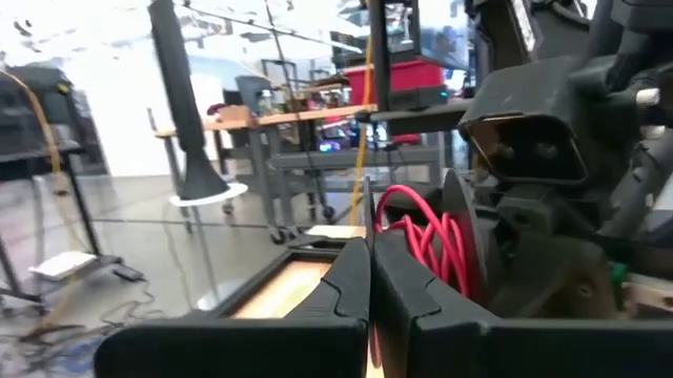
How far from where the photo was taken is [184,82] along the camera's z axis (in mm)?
1689

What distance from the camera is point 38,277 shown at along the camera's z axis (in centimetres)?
221.4

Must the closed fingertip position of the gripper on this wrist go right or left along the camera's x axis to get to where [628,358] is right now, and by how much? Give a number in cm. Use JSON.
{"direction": "right", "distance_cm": 2.0}

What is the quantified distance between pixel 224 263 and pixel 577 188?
2545mm

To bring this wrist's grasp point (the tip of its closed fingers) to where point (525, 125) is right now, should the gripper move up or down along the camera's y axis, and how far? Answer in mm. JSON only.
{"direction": "up", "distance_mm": 46}

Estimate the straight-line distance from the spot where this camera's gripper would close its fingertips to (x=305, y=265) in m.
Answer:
0.532

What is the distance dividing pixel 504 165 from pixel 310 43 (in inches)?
210.86

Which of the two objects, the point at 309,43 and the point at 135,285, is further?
the point at 309,43

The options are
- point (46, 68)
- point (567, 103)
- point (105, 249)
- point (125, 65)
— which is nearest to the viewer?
point (567, 103)

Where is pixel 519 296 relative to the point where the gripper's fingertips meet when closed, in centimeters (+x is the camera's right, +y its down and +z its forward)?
(6.2, 2.3, 2.5)

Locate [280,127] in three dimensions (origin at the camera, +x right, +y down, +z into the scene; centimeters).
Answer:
(-44.5, -48.9, 257.3)

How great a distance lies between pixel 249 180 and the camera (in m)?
3.119

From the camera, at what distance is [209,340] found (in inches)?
1.33

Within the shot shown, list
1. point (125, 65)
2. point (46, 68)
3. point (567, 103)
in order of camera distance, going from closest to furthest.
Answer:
point (567, 103), point (46, 68), point (125, 65)

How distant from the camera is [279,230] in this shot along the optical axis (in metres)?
2.715

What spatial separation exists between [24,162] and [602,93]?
8.927 feet

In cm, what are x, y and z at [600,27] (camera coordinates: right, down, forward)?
(12.5, -7.8, 16.0)

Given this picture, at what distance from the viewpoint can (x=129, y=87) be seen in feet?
15.579

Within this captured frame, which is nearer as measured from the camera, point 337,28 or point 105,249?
point 105,249

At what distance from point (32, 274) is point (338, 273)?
3.082 meters

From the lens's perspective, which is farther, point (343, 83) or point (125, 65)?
point (125, 65)

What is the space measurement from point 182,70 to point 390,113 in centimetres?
126.1

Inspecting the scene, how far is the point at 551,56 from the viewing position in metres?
0.261

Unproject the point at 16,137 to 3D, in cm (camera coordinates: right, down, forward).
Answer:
(-184.3, -31.6, 192.5)

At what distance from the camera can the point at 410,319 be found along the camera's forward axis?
63 mm

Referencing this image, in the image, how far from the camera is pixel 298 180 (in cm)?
272.4

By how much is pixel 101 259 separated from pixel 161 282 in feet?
1.642
